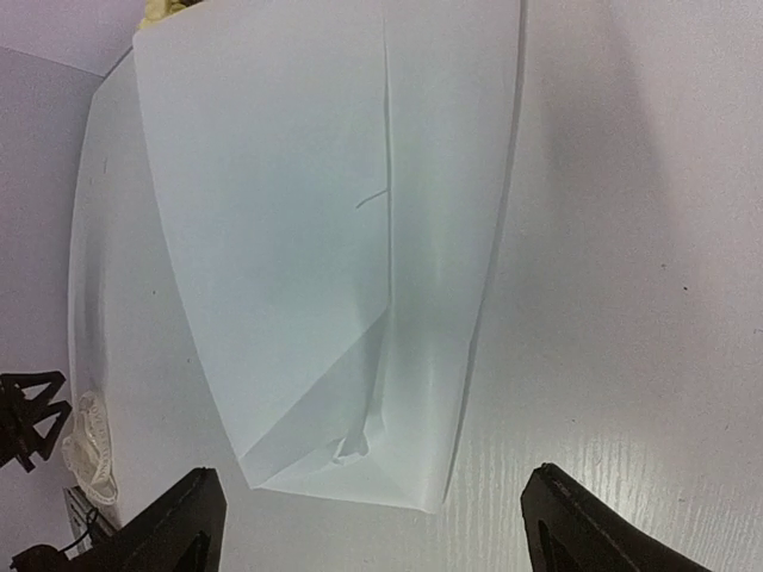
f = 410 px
Operator: Need depth of the paper located at (327, 136) from the camera. I need it in metres.
Robot: Roughly 0.178 m
Operator: Say the move that gets the fingers lined up with the paper located at (327, 136). I need it in metres.
Robot: Left by 0.023 m, up by 0.070 m
